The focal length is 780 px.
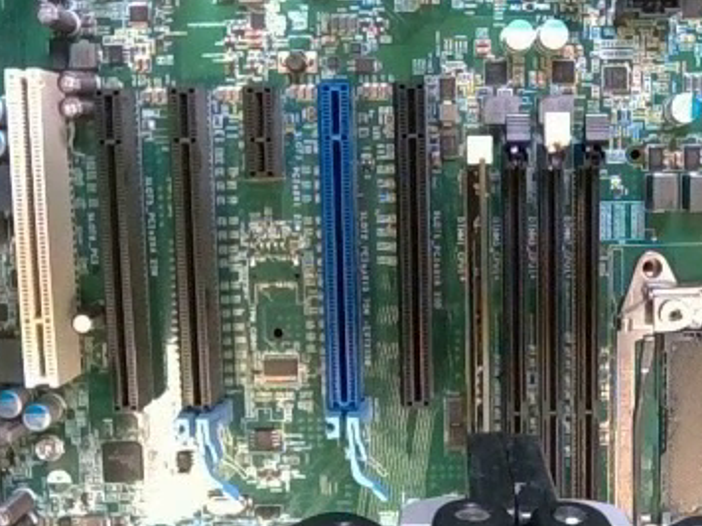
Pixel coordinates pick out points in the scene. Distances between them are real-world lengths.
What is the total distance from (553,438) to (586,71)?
0.346ft

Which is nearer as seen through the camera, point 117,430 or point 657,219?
point 657,219

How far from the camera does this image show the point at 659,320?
0.212 metres

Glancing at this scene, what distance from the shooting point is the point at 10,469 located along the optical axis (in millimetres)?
242

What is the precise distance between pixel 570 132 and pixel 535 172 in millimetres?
15

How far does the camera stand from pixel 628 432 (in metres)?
0.220

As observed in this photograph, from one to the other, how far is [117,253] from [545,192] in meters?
0.121

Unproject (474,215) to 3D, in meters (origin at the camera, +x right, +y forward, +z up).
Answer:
(0.035, 0.218, 0.013)

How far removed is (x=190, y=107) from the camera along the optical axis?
0.713 ft

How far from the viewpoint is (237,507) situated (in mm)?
237

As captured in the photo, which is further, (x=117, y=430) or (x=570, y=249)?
(x=117, y=430)

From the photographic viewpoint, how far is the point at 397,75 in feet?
0.714

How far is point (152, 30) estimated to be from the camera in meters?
0.224

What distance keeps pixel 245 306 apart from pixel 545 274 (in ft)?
0.285

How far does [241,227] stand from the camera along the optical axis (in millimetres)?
228

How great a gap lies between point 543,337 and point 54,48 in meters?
0.160

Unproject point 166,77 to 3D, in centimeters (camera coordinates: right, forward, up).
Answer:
(-5.2, 22.5, 5.3)

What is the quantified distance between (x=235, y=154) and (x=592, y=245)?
0.105 meters

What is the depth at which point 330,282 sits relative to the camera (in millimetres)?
220

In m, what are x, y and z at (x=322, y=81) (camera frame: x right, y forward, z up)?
(-0.008, 0.219, 0.051)
